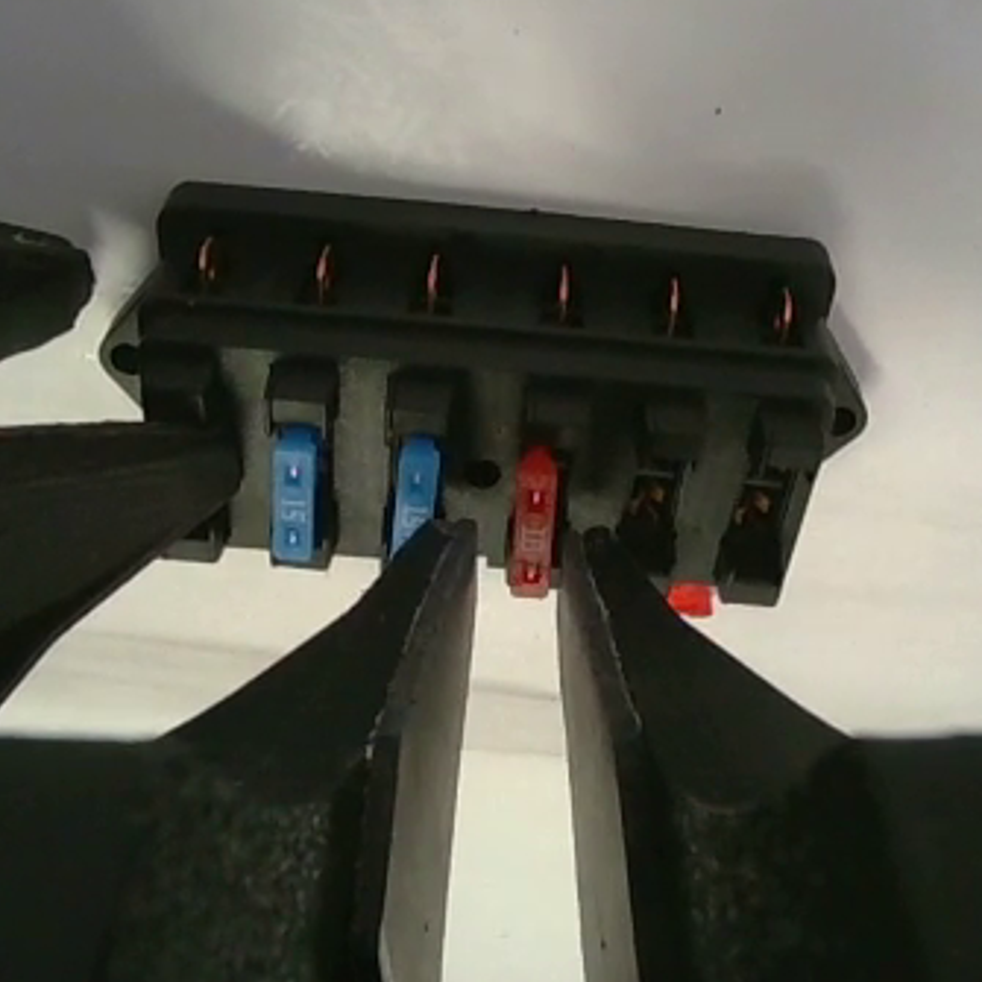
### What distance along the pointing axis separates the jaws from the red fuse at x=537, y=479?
Around 0.4 inches.

